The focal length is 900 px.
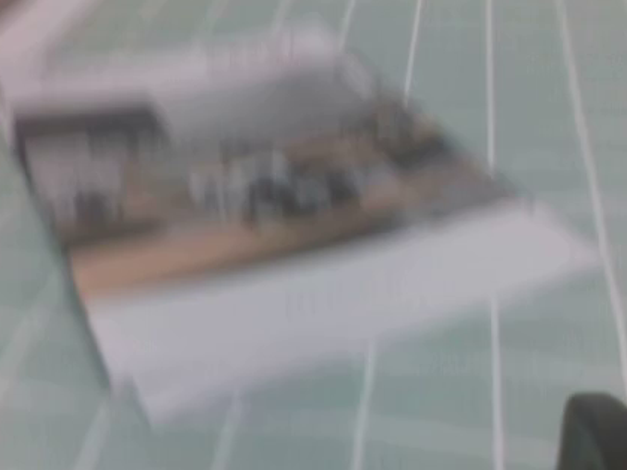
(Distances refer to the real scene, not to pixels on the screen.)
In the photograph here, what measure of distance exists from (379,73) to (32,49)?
0.230 meters

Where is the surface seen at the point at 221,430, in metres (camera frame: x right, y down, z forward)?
(-0.033, 0.071, 0.324)

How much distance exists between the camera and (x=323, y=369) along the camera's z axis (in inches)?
13.76

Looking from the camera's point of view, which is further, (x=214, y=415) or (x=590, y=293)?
(x=590, y=293)

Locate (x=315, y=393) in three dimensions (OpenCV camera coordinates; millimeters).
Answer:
(1, 60, 339)

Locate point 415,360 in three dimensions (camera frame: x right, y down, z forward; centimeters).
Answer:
(4.0, 4.9, 35.3)

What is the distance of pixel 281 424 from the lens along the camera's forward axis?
326 millimetres

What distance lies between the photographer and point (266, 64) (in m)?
0.571

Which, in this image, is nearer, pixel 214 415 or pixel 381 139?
pixel 214 415

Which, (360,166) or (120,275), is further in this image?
(360,166)

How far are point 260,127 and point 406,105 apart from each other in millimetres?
87

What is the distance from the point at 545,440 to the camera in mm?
318

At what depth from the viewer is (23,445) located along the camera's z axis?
12.59 inches

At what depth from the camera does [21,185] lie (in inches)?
18.38

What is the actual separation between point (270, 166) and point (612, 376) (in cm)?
20.4

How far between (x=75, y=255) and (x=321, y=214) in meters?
0.117

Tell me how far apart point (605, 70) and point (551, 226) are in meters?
0.177

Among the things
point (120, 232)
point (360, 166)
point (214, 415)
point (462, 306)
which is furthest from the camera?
point (360, 166)

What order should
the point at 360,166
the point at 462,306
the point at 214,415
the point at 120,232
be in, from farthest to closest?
the point at 360,166 > the point at 120,232 > the point at 462,306 > the point at 214,415

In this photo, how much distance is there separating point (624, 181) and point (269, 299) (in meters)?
0.196

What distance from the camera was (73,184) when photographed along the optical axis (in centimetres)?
45.0

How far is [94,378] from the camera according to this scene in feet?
1.141

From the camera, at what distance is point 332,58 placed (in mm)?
580
